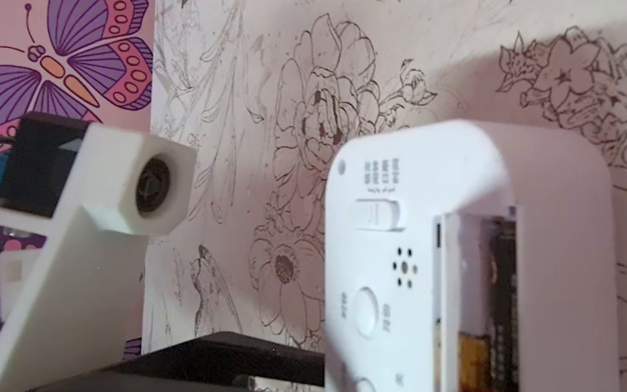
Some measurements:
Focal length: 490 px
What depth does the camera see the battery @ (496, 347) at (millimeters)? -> 100 millimeters
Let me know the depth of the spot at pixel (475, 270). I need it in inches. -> 4.1 inches
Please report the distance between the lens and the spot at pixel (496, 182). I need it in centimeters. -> 9.6 centimeters
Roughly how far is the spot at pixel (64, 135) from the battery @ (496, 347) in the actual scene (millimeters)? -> 151 millimeters
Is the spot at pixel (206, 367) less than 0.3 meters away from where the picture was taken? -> yes
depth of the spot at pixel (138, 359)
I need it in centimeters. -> 18.8 centimeters
